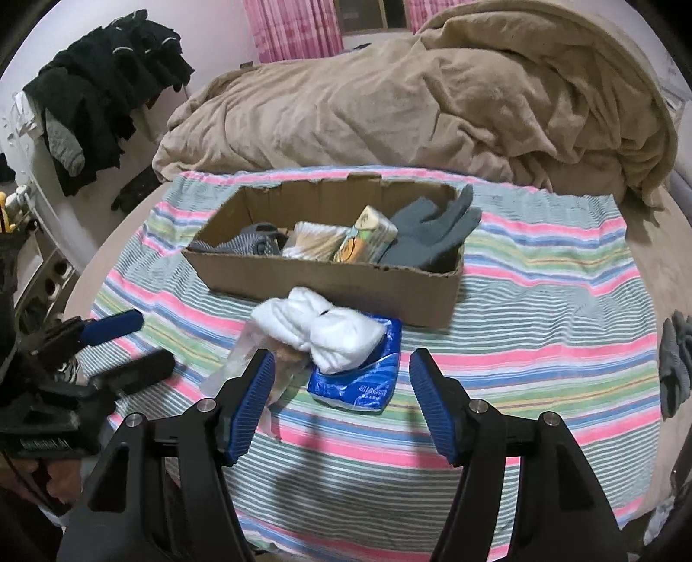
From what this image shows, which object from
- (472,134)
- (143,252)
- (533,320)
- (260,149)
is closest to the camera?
(533,320)

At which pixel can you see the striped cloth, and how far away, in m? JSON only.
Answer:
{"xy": [541, 337], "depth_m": 0.177}

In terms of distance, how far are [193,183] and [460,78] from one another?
486mm

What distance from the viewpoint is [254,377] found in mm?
92

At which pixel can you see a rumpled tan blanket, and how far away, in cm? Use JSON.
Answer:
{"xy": [411, 95], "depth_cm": 29.9}

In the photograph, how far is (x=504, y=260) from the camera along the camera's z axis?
0.812 ft

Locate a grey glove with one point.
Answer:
[675, 363]

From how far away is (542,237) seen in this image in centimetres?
25.6

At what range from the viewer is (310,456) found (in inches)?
6.44

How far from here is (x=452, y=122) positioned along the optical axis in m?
0.295

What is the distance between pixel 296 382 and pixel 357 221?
14.7cm

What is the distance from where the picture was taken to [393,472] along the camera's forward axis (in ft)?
0.484

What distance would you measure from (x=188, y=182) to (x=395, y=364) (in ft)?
1.580

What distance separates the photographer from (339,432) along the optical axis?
17.2 centimetres

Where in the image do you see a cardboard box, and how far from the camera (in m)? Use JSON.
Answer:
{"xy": [329, 281], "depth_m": 0.197}

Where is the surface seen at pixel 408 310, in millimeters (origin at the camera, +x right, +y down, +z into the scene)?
(50, 20, 196)

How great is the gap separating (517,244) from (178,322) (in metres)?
0.397

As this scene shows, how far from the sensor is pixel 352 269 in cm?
17.8

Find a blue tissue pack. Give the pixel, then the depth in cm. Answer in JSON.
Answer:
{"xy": [363, 376], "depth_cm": 17.9}

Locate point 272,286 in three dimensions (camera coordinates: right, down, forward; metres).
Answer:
(-0.060, 0.002, 0.227)

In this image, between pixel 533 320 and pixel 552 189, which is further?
pixel 552 189

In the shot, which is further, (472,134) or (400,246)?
(472,134)
